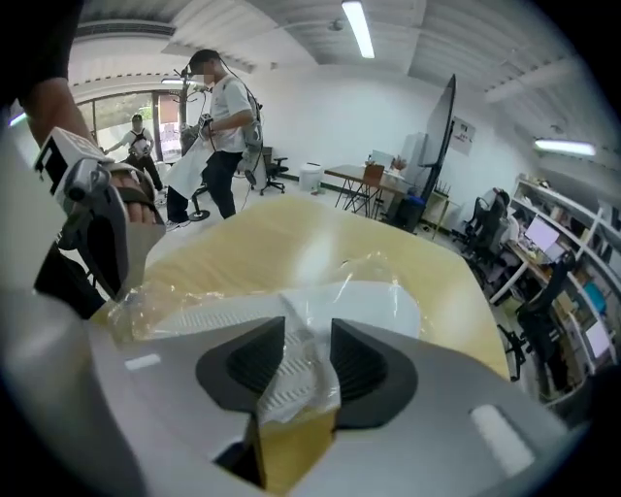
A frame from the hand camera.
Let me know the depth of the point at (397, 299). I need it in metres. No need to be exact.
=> 0.18 metres
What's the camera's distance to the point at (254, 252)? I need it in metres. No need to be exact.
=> 0.22 metres
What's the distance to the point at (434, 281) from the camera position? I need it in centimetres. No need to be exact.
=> 22 centimetres
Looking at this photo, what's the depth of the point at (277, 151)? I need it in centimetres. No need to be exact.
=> 296 centimetres
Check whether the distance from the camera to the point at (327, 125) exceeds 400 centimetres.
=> nope
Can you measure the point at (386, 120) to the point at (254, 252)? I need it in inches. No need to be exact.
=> 126 inches
